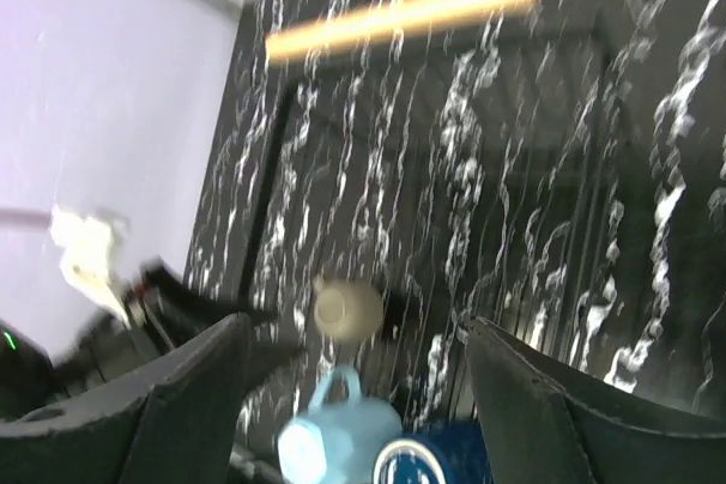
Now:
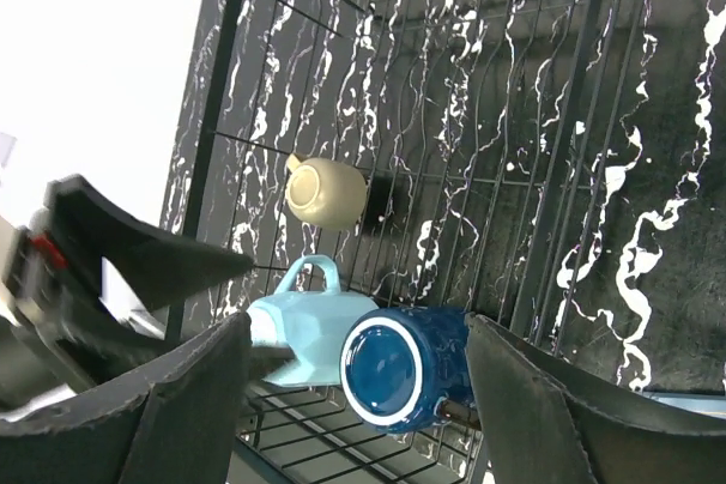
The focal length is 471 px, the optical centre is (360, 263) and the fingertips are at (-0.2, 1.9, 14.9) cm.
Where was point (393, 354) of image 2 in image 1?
[421, 475]
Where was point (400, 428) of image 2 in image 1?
out of view
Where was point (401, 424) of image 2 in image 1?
out of view
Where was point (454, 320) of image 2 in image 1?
[467, 436]
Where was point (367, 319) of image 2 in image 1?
[395, 441]
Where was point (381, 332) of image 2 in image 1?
[409, 454]
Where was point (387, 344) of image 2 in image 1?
[415, 466]
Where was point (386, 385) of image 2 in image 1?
out of view
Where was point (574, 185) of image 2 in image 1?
[562, 318]
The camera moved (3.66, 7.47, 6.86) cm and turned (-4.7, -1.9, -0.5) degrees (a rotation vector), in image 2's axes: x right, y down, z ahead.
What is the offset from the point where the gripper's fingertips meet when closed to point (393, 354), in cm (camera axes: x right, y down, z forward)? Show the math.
Match in image 1: (421, 475)
Lens distortion: small
Without the rotation = (421, 475) rotated by (4.7, 1.9, 0.5) degrees = (433, 432)
Shift in y = 432 - 354 = 78 px
Pixels from centre = 432 - 263 = 169 px
Depth = (focal length * move down - pixels from centre * move ahead) / shift = (471 * 7.47 - 169 * 6.86) / 78 = (3518.37 - 1159.34) / 78 = 2359.03 / 78 = 30.2 cm
Right of the camera = (x - centre x) * depth / focal length = (393 - 360) * 30.2 / 471 = 2.1 cm
Down from the camera = (y - centre y) * depth / focal length = (354 - 263) * 30.2 / 471 = 5.8 cm
From the fingertips = (right, down, depth) - fingertips = (2.1, 5.8, 30.2) - (-0.2, 1.9, 14.9) = (2.3, 3.9, 15.3) cm
Is that point where the fingertips would close? no
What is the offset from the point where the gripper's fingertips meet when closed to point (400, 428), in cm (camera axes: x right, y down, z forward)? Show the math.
Match in image 1: out of view, so can't triangulate
Depth: about 29.7 cm
Right of the camera = (x - centre x) * depth / focal length = (400 - 360) * 29.7 / 471 = 2.5 cm
Down from the camera = (y - centre y) * depth / focal length = (428 - 263) * 29.7 / 471 = 10.4 cm
From the fingertips = (right, down, depth) - fingertips = (2.5, 10.4, 29.7) - (-0.2, 1.9, 14.9) = (2.7, 8.5, 14.8) cm
Is that point where the fingertips would close? no
